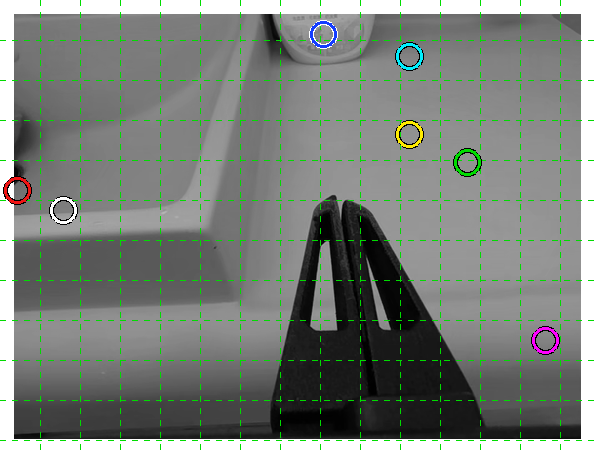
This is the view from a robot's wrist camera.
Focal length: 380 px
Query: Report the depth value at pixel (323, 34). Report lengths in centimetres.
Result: 38.6 cm
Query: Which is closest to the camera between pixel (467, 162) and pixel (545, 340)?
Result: Pixel (545, 340)
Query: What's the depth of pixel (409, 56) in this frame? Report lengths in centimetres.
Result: 40.4 cm
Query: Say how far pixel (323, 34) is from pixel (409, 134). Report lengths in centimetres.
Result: 15.7 cm
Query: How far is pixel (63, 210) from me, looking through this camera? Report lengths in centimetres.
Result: 35.4 cm
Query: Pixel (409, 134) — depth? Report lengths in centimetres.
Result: 30.8 cm
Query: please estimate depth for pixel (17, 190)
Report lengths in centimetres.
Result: 39.0 cm
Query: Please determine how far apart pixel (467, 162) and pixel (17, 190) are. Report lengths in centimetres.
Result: 42.3 cm
